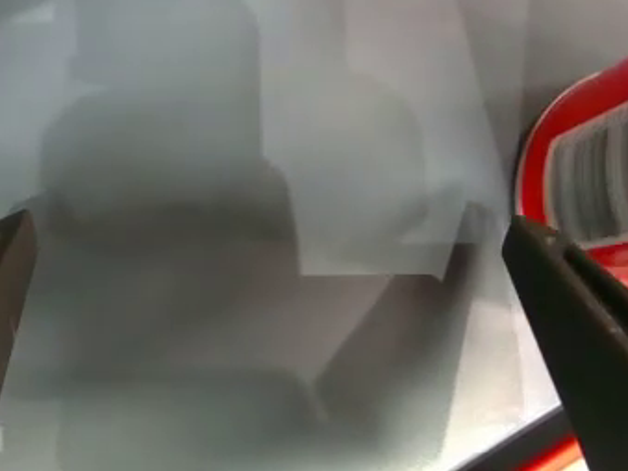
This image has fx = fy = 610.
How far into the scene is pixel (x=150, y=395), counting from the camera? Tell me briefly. The depth at pixel (x=150, y=395) is 129 millimetres.
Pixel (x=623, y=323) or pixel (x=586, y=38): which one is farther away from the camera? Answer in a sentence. When pixel (x=623, y=323) and pixel (x=586, y=38) are compared by camera distance, the farther is pixel (x=586, y=38).
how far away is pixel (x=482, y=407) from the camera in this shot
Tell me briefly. The distance between the lens and pixel (x=482, y=407) is 147 millimetres.
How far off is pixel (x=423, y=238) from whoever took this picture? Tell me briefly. The z-distance from the camera to pixel (x=423, y=238) is 147 millimetres.
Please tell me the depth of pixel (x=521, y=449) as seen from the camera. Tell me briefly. The distance from the camera to pixel (x=521, y=449) is 146 millimetres.
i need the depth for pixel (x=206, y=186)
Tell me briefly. The distance between the lens and pixel (x=206, y=186) is 140 millimetres.
